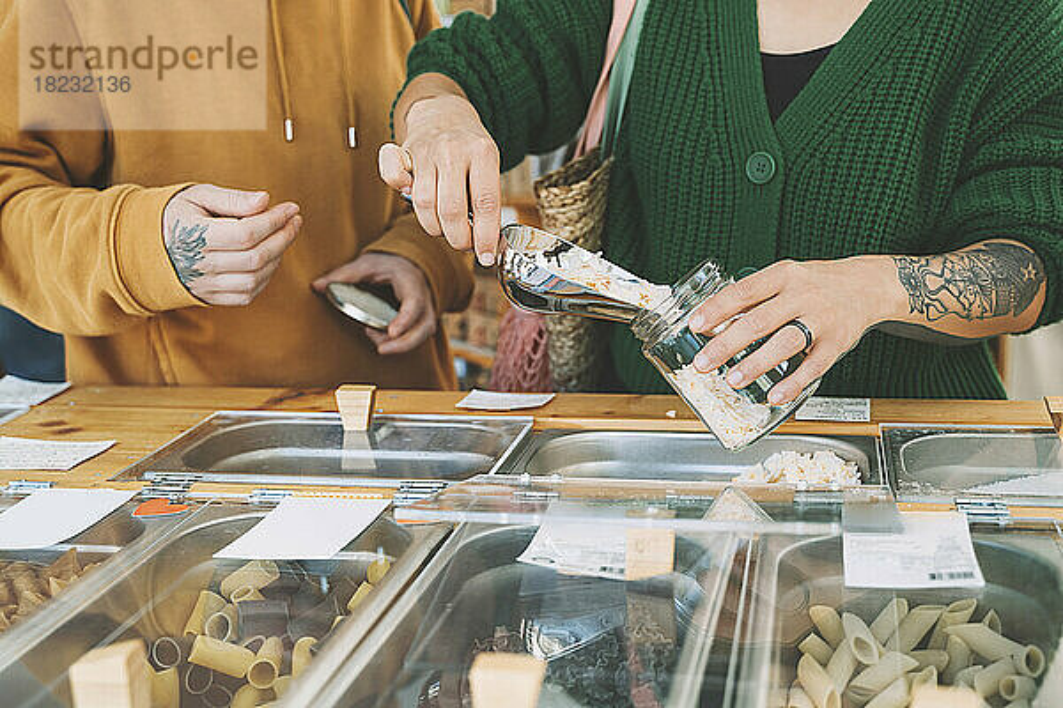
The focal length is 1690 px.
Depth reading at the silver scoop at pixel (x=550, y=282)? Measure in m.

Close to 1.14 m.

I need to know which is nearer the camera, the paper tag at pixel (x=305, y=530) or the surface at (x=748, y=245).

The paper tag at pixel (x=305, y=530) is nearer.

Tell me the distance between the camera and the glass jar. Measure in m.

Around 1.13 m.

